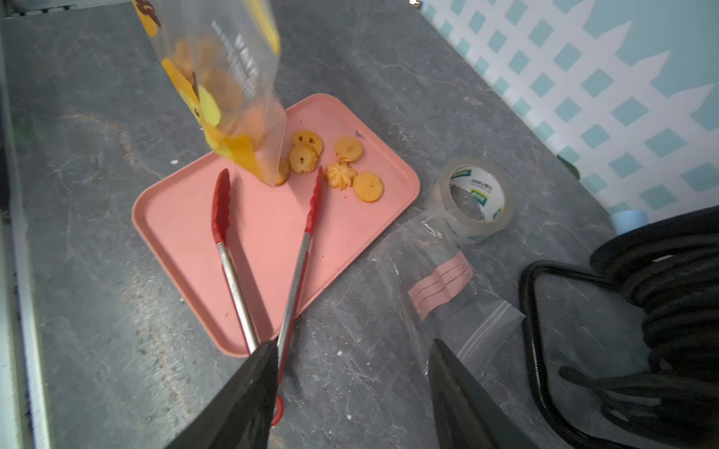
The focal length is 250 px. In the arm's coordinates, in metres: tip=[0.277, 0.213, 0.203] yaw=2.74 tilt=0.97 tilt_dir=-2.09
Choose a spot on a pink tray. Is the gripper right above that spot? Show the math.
Pink tray: pixel (187, 233)
Going straight down, the gripper lands at: (324, 362)
Error right in the picture ≈ -0.165 m
Error up in the picture ≈ 0.120 m
Picture right, in the arm's axes = (cos(yaw), sin(yaw)) = (cos(2.74), sin(2.74)) = (-0.920, 0.391)
Picture up, in the arm's axes = (-sin(yaw), cos(yaw)) = (-0.391, -0.920)
Move = error right · picture right + error up · picture up = -0.165 · (-0.920, 0.391) + 0.120 · (-0.391, -0.920) = (0.105, -0.175) m
New position = tip + move = (0.277, 0.213) + (0.105, -0.175) = (0.382, 0.038) m
Distance to move = √(0.105² + (-0.175)²) = 0.204 m
Lined up (within 0.02 m)? 0.204 ≥ 0.02, so no
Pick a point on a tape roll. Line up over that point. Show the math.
Tape roll: pixel (470, 199)
Going straight down, the gripper lands at: (324, 362)
Error right in the picture ≈ 0.202 m
Error up in the picture ≈ 0.202 m
Picture right, in the arm's axes = (cos(yaw), sin(yaw)) = (cos(2.74), sin(2.74)) = (-0.920, 0.391)
Picture up, in the arm's axes = (-sin(yaw), cos(yaw)) = (-0.391, -0.920)
Move = error right · picture right + error up · picture up = 0.202 · (-0.920, 0.391) + 0.202 · (-0.391, -0.920) = (-0.265, -0.107) m
New position = tip + move = (0.277, 0.213) + (-0.265, -0.107) = (0.012, 0.106) m
Distance to move = √((-0.265)² + (-0.107)²) = 0.286 m
Lined up already (within 0.02 m)? 0.286 ≥ 0.02, so no
